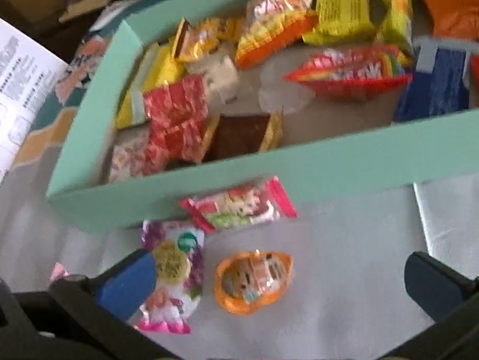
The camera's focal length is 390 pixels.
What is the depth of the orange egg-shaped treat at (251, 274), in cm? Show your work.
True size ≈ 3.9 cm
Endpoints: (250, 314), (253, 250)
Size in pixels = √((253 − 250)² + (314 − 250)²) = 64 px
Depth = focal length × true size / size in pixels = 390 × 3.9 / 64 = 23.8 cm
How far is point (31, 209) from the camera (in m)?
0.35
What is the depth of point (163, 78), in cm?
36.1
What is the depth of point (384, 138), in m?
0.20
